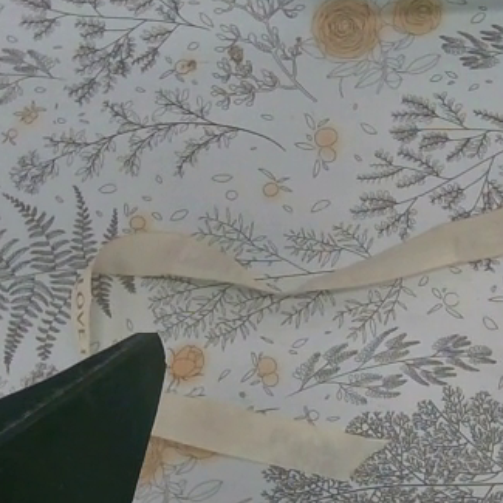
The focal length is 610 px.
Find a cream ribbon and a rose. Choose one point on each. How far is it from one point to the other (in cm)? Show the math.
Cream ribbon: at (195, 421), depth ≈ 33.2 cm
Rose: at (347, 19), depth ≈ 34.6 cm
Difference in the image plane ≈ 24.1 cm
Depth difference = 34.6 - 33.2 = 1.4 cm
Total distance = √(difference in the image plane² + depth difference²) = √(24.1² + 1.4²) = 24.1 cm
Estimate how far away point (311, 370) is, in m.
0.33
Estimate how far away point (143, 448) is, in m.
0.14
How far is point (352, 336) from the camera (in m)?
0.33
